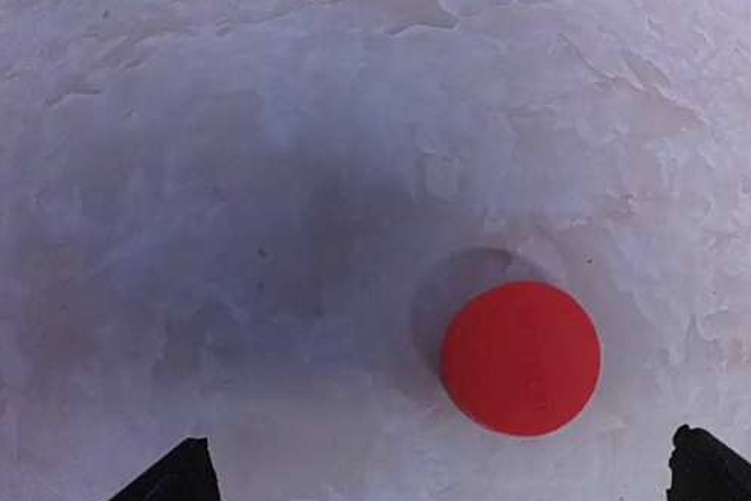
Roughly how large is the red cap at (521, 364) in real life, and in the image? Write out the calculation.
Actual size: about 5.1 cm
Endpoints: (521, 280), (521, 437)
Apparent size = 437 - 280 = 157 px
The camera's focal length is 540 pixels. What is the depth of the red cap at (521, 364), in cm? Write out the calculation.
Distance from the camera = focal length * actual size / apparent size = 540 * 5.1 / 157 = 17.5 cm
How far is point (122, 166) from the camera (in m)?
0.18
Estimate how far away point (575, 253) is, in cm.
19.9
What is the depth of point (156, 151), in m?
0.18
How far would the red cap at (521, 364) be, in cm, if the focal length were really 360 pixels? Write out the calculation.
Distance from the camera = focal length * actual size / apparent size = 360 * 5.1 / 157 = 11.7 cm
